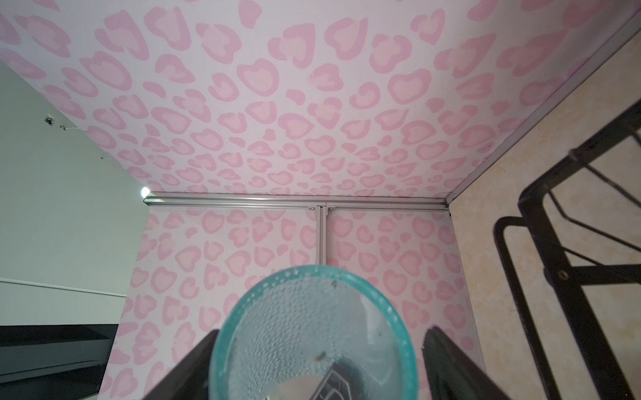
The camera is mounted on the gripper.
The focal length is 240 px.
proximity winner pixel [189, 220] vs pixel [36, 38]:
pixel [36, 38]
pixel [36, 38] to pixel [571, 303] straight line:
27.7 inches
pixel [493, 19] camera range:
13.2 inches
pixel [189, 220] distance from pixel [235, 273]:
8.8 inches
